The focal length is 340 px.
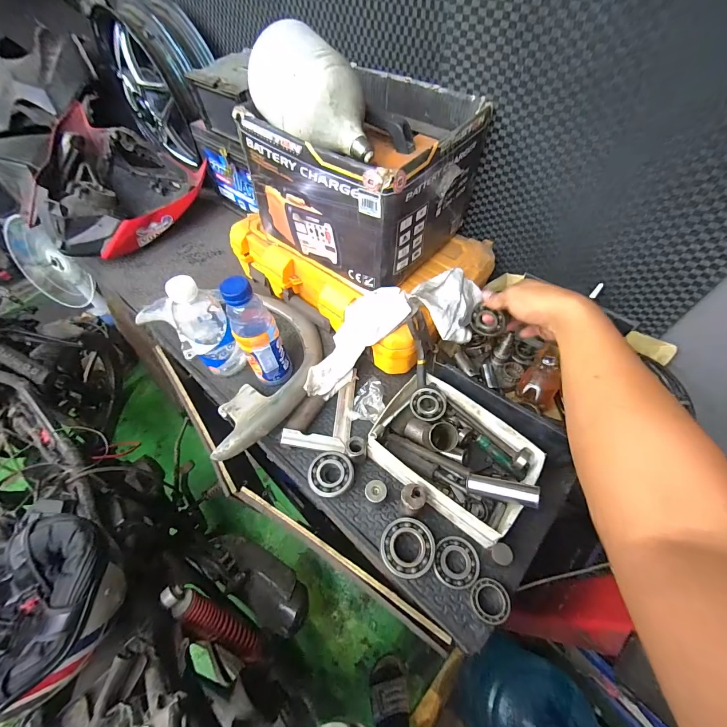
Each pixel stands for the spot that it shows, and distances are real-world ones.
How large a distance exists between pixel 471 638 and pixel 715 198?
61.0cm

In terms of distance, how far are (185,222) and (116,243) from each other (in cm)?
17.6

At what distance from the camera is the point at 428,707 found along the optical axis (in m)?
1.034

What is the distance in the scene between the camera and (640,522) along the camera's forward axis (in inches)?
10.42

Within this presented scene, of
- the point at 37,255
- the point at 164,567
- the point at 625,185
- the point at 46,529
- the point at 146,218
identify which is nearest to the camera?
the point at 625,185

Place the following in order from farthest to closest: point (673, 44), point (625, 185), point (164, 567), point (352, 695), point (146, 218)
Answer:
point (352, 695) → point (146, 218) → point (164, 567) → point (625, 185) → point (673, 44)

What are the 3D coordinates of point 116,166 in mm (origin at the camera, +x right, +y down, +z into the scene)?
(-625, -497, 867)

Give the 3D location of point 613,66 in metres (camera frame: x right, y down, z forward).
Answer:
(0.294, -0.348, 0.402)

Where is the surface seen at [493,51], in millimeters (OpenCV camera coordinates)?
(177, -424, 467)

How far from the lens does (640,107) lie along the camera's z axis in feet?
1.338

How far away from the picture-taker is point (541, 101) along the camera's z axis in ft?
1.544

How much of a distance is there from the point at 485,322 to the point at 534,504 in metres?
0.252

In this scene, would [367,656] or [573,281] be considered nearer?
[573,281]

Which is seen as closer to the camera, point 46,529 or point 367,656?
point 46,529

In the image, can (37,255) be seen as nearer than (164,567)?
No

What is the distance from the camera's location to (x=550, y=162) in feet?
1.680

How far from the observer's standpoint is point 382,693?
1015mm

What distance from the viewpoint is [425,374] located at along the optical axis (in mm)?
533

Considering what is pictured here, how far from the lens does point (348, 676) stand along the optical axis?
3.547ft

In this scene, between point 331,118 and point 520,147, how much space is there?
0.299 m

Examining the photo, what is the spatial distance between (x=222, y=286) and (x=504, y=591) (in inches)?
20.93

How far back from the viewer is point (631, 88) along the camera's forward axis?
40.3cm

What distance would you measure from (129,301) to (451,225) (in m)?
0.697
